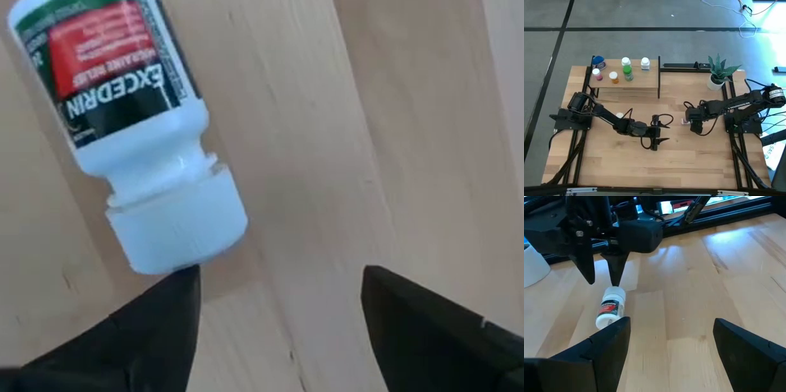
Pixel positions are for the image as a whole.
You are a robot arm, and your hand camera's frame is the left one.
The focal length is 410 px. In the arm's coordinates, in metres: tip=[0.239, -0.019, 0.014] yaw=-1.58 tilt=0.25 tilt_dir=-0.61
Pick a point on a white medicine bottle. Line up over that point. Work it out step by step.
White medicine bottle: at (119, 84)
Where the gripper would land: (264, 268)
Gap right in the image ~ -0.037 m
Gap up in the image ~ 0.050 m
Image right, in the arm's axes = (cos(yaw), sin(yaw)) = (cos(-1.58), sin(-1.58)) = (-0.009, -1.000)
Image up, in the arm's axes = (-sin(yaw), cos(yaw)) = (1.000, -0.009)
Move = gap right * image right + gap up * image up = -0.037 * (-0.009, -1.000) + 0.050 * (1.000, -0.009) = (0.050, 0.037) m
New position = tip + move = (0.239, -0.019) + (0.050, 0.037) = (0.289, 0.018) m
Length of the move = sqrt(0.050**2 + 0.037**2) = 0.062 m
Lined up before moving (within 0.02 m)? 0.062 >= 0.02, so no
